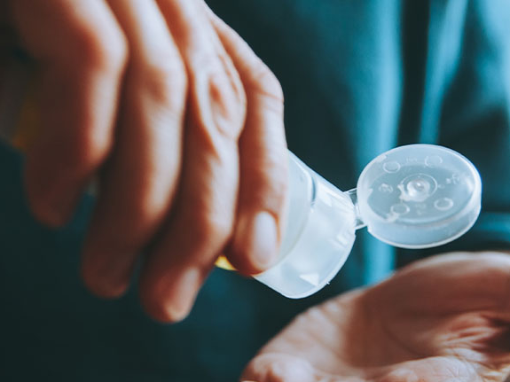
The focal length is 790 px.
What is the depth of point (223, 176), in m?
0.15
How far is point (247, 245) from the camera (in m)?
0.16
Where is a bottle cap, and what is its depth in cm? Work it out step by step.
Position in the image: (419, 196)
Opposite edges: (357, 202), (480, 191)
Apparent span = √((480 − 357)² + (202 − 191)²) = 123 px
Real span ≈ 3.1 cm
Distance from the camera = focal length × real span ÷ apparent span = 790 × 3.1 ÷ 123 = 19.9 cm
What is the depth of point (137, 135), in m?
0.14
